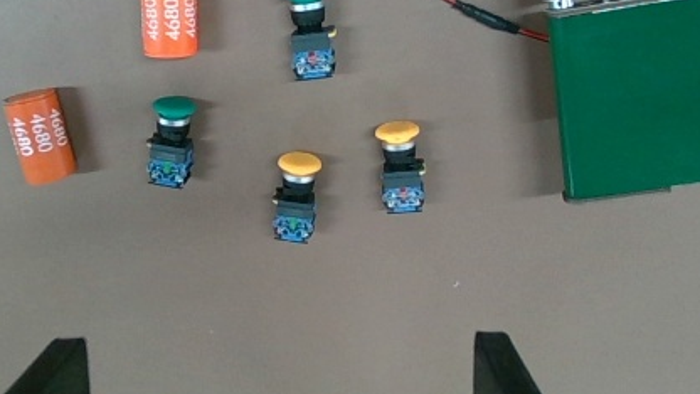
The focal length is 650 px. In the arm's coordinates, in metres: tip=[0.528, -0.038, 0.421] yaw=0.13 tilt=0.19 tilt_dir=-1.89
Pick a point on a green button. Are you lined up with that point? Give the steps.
Green button: pixel (174, 108)
Going straight down, the gripper lands at: (354, 49)
Offset right in the picture ≈ -0.159 m
Offset up in the picture ≈ -0.047 m
Picture right, in the arm's axes = (cos(yaw), sin(yaw)) = (cos(0.13), sin(0.13)) = (0.992, 0.130)
Picture up, in the arm's axes = (-sin(yaw), cos(yaw)) = (-0.130, 0.992)
Move = offset right * picture right + offset up * picture up = -0.159 * (0.992, 0.130) + (-0.047) * (-0.130, 0.992) = (-0.152, -0.067) m
Goal = tip + move = (0.528, -0.038) + (-0.152, -0.067) = (0.376, -0.105) m
Distance to move = sqrt((-0.152)^2 + (-0.067)^2) = 0.166 m
Lined up (within 0.02 m)? 0.166 >= 0.02, so no
